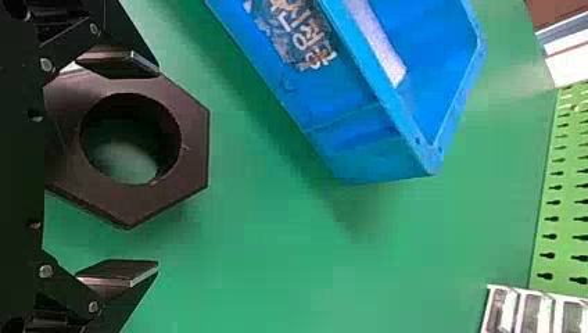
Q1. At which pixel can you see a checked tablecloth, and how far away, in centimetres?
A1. not found

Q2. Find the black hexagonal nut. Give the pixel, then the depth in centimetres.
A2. (192, 131), 18 centimeters

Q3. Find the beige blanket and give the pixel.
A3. no beige blanket in this image

